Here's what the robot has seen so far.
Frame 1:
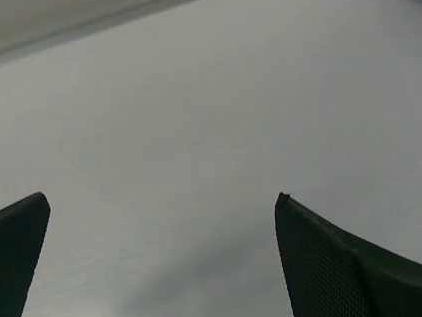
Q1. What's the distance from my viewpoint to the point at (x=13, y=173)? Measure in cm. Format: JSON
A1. {"estimate_cm": 40.2}

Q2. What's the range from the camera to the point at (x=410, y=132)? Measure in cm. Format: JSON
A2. {"estimate_cm": 48.1}

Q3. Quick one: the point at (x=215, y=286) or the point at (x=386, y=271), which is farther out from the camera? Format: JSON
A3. {"estimate": "point at (x=215, y=286)"}

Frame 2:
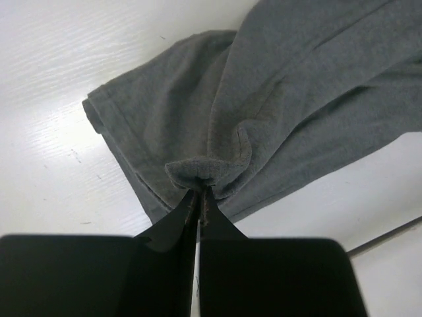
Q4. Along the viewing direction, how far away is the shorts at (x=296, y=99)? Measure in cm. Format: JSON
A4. {"estimate_cm": 28.7}

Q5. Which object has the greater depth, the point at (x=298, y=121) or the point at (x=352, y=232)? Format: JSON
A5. {"estimate": "point at (x=352, y=232)"}

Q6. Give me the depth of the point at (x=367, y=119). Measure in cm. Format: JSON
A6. {"estimate_cm": 33.9}

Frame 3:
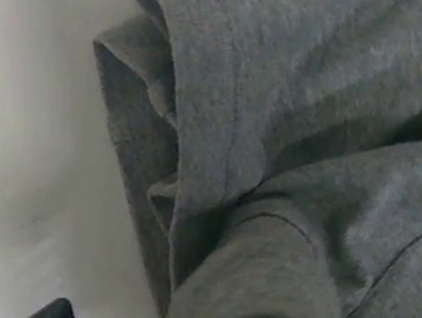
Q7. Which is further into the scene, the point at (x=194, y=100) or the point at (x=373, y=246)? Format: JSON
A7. {"estimate": "point at (x=373, y=246)"}

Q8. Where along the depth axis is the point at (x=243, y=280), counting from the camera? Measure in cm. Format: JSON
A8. {"estimate_cm": 12.4}

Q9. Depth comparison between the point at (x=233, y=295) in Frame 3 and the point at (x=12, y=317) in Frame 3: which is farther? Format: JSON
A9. {"estimate": "point at (x=12, y=317) in Frame 3"}

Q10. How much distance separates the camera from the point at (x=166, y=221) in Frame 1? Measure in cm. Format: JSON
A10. {"estimate_cm": 40.4}

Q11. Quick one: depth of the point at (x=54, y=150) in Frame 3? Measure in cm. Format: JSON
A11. {"estimate_cm": 16.3}

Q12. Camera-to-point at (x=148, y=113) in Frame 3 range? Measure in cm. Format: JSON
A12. {"estimate_cm": 16.4}

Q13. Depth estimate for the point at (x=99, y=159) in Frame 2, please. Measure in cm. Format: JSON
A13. {"estimate_cm": 32.4}

